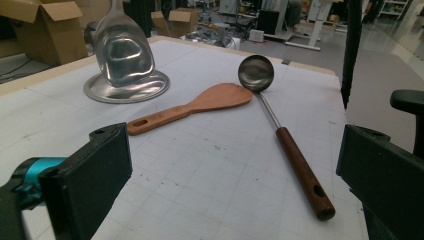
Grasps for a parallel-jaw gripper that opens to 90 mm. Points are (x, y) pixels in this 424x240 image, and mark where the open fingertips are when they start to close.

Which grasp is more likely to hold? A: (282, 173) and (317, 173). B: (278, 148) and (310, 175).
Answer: A

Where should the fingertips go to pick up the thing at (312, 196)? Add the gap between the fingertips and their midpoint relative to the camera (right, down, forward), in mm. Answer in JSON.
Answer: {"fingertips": [[274, 172], [320, 168]], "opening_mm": 59, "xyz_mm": [98, 57, 247]}

